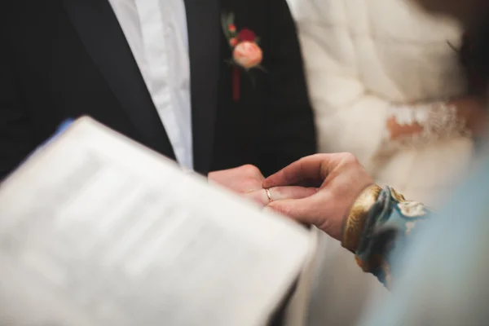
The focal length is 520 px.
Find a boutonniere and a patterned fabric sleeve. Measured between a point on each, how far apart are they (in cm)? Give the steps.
Boutonniere: at (241, 51), depth ≈ 69.6 cm
Patterned fabric sleeve: at (387, 231), depth ≈ 55.4 cm
Gap across the image ≈ 27.2 cm
Depth gap = 69.6 - 55.4 = 14.2 cm
Straight-line distance = √(gap across the image² + depth gap²) = √(27.2² + 14.2²) = 30.7 cm
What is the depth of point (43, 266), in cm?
52.0
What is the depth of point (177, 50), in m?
0.728
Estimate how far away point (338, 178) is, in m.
0.613
